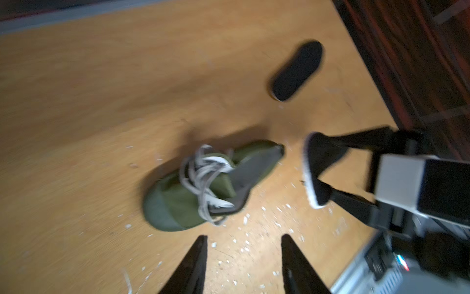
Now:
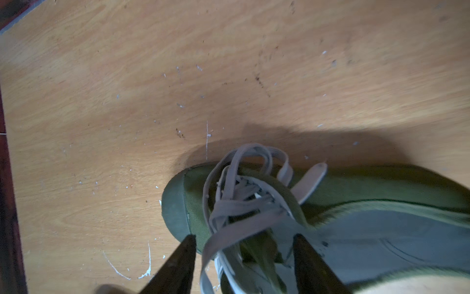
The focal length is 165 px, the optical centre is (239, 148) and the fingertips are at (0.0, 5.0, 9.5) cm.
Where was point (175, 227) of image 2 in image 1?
[160, 222]
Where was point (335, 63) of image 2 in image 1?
[218, 107]
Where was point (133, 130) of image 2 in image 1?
[77, 179]
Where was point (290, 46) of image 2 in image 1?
[196, 102]
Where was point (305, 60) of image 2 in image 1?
[205, 108]
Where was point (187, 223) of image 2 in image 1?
[169, 213]
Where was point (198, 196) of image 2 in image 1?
[175, 189]
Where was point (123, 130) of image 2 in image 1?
[64, 183]
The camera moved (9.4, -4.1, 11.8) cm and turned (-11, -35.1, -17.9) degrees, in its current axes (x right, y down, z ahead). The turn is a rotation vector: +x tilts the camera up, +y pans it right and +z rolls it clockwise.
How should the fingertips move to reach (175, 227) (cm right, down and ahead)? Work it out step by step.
In image 1: (160, 222)
Lens distortion: small
With the camera's turn undone = (160, 222) rotated by (11, 35.1, 17.9) degrees = (255, 172)
Shift in x = 255 - 175 = 80 px
Pixels from centre = 255 - 239 = 16 px
Depth = (focal length * move right - pixels from centre * move ahead) / shift = (165 * 9.4 - 16 * 11.8) / 80 = (1551 - 188.8) / 80 = 1362.2 / 80 = 17.0 cm
Right of the camera ≈ -6.6 cm
Down from the camera ≈ 7.7 cm
From the fingertips = (right, down, depth) - fingertips = (-6.6, 7.7, 17.0) - (0.0, 5.0, 9.5) = (-6.6, 2.7, 7.5) cm
If I closed now, would that point be between the fingertips? no
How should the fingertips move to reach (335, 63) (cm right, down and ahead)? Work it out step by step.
In image 1: (218, 107)
Lens distortion: small, but non-square pixels can throw off triangulation
Estimated depth ≈ 15.6 cm
Right of the camera ≈ 9.1 cm
Down from the camera ≈ -7.6 cm
From the fingertips = (right, down, depth) - fingertips = (9.1, -7.6, 15.6) - (0.0, 5.0, 9.5) = (9.1, -12.6, 6.1) cm
If I closed now, would that point be between the fingertips? no
